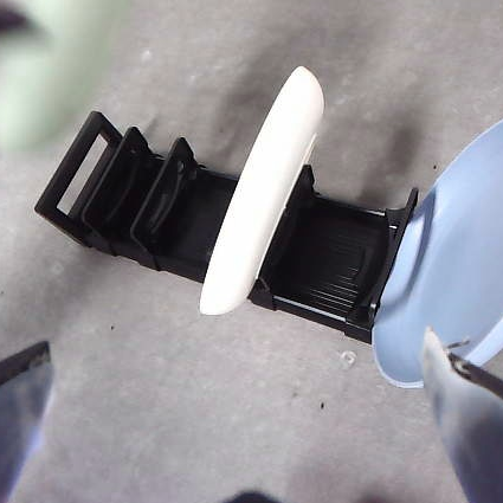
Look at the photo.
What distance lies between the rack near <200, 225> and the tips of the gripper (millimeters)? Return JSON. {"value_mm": 404}
